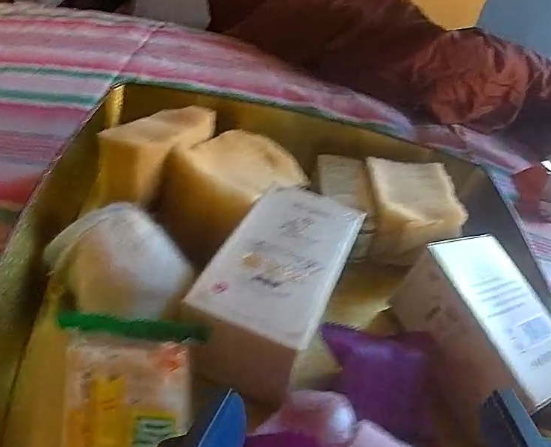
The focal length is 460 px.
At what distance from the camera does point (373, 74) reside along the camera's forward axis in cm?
43.3

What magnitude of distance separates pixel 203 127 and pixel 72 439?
17.4 centimetres

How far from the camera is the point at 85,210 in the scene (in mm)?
251

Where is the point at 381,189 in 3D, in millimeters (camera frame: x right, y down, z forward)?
(63, -21, 269)

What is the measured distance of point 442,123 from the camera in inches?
18.46

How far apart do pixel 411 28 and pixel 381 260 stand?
0.273m

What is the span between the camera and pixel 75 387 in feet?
0.484

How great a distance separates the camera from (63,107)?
334 millimetres

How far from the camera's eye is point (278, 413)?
18.0 centimetres

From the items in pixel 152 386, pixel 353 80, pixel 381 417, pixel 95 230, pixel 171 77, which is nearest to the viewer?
pixel 152 386

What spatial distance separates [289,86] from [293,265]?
0.911 ft

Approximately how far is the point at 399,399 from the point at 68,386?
5.30 inches

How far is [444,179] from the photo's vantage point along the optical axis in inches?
11.51

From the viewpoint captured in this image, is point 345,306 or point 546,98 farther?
point 546,98

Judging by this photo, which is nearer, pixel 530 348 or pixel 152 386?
pixel 152 386

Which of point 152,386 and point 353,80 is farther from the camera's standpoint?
point 353,80

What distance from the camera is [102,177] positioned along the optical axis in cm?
23.2

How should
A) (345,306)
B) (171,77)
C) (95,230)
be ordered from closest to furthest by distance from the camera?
1. (95,230)
2. (345,306)
3. (171,77)

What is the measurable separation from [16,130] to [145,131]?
15.0 cm

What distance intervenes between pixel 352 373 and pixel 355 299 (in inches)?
3.09

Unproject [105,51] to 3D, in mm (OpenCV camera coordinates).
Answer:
(-173, -169, 411)

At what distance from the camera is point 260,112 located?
11.68 inches

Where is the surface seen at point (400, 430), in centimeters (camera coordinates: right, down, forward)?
(5.0, 8.7, 17.3)
